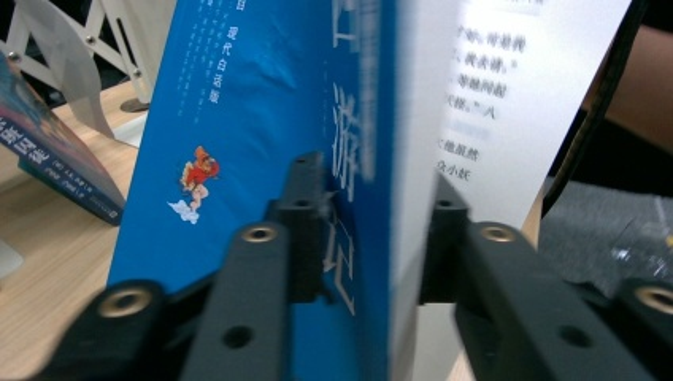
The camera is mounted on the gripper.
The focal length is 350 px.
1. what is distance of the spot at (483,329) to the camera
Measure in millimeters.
roughly 71 millimeters
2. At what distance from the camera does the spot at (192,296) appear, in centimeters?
roughly 7 centimeters
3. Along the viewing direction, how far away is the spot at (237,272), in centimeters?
roughly 6 centimeters
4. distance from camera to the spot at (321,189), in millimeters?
roughly 91 millimeters
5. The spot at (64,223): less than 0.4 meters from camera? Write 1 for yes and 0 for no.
1
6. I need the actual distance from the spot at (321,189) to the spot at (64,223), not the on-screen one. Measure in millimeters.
roughly 317 millimeters
